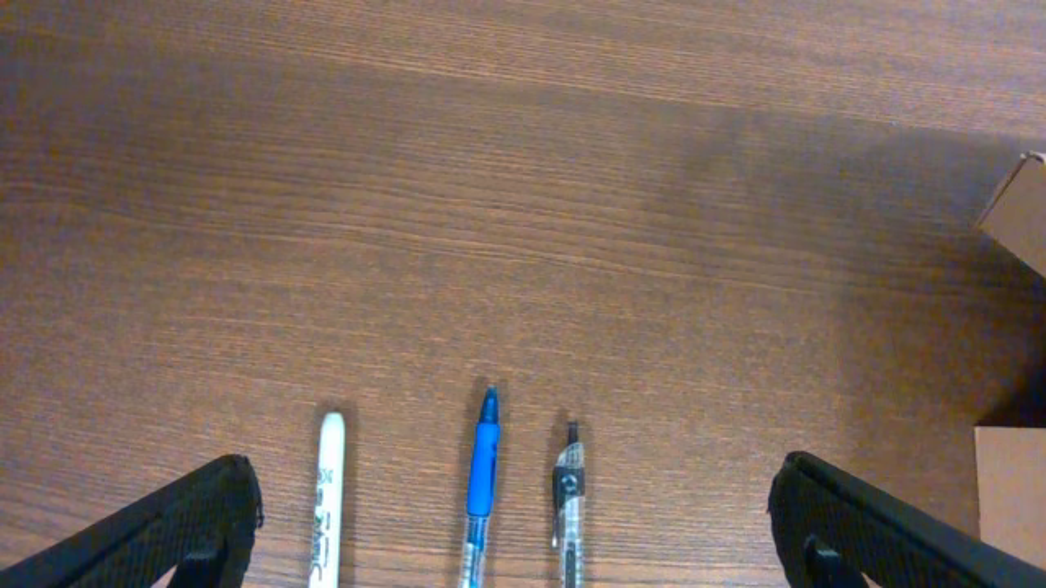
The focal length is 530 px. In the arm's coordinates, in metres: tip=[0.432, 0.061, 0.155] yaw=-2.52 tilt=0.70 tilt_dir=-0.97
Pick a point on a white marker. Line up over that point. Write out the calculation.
White marker: pixel (332, 433)
Going straight down, the gripper lands at: (515, 450)
Gap right in the image ≈ -0.084 m
Gap up in the image ≈ 0.006 m
Image right, in the arm's axes = (cos(yaw), sin(yaw)) = (cos(-2.52), sin(-2.52)) = (-0.813, -0.582)
Image up, in the arm's axes = (-sin(yaw), cos(yaw)) = (0.582, -0.813)
Move = gap right × image right + gap up × image up = -0.084 × (-0.813, -0.582) + 0.006 × (0.582, -0.813) = (0.072, 0.044) m
New position = tip + move = (0.432, 0.061) + (0.072, 0.044) = (0.504, 0.105) m
Length of the move = √(0.072² + 0.044²) = 0.084 m
Lined up already (within 0.02 m)? 0.084 ≥ 0.02, so no
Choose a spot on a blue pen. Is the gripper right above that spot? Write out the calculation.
Blue pen: pixel (487, 430)
Going straight down, the gripper lands at: (515, 450)
Gap right in the image ≈ -0.012 m
Gap up in the image ≈ 0.009 m
Image right, in the arm's axes = (cos(yaw), sin(yaw)) = (cos(-2.52), sin(-2.52)) = (-0.813, -0.582)
Image up, in the arm's axes = (-sin(yaw), cos(yaw)) = (0.582, -0.813)
Move = gap right × image right + gap up × image up = -0.012 × (-0.813, -0.582) + 0.009 × (0.582, -0.813) = (0.015, 0.000) m
New position = tip + move = (0.432, 0.061) + (0.015, 0.000) = (0.447, 0.061) m
Length of the move = √(0.015² + 0.000²) = 0.015 m
Lined up (within 0.02 m)? 0.015 < 0.02, so yes
